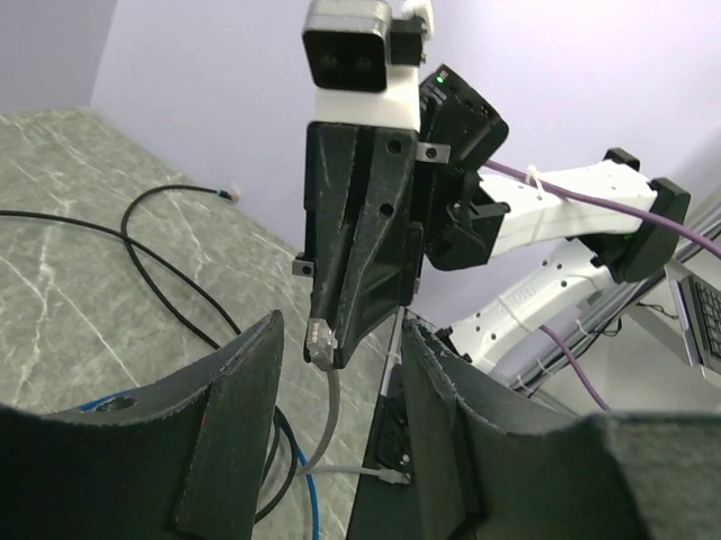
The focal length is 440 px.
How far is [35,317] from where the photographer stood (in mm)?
443

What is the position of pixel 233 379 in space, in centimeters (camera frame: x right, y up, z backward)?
(-2.6, -2.3, -9.3)

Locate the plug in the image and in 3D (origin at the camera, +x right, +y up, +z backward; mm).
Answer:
[320, 341], at (-16, -28, -180)

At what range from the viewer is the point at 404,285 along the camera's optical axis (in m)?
0.257

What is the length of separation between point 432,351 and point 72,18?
85.0 cm

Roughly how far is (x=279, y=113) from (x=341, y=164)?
23.46 inches

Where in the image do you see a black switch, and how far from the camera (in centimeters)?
(389, 449), 56.0 centimeters

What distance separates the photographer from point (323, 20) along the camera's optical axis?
20.8 centimetres

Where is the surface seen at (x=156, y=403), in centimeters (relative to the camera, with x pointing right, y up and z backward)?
(-3.5, -2.2, -7.5)

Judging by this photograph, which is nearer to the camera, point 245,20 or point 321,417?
point 321,417

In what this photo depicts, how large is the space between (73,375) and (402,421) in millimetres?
396

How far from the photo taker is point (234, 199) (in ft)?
2.782

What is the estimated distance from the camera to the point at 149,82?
2.586ft

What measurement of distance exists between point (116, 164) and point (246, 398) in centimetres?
75.5

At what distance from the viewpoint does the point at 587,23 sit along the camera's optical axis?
0.609m

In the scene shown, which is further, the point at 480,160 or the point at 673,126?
the point at 673,126

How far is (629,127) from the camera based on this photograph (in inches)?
25.55

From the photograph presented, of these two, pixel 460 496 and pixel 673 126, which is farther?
pixel 673 126

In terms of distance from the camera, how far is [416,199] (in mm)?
253
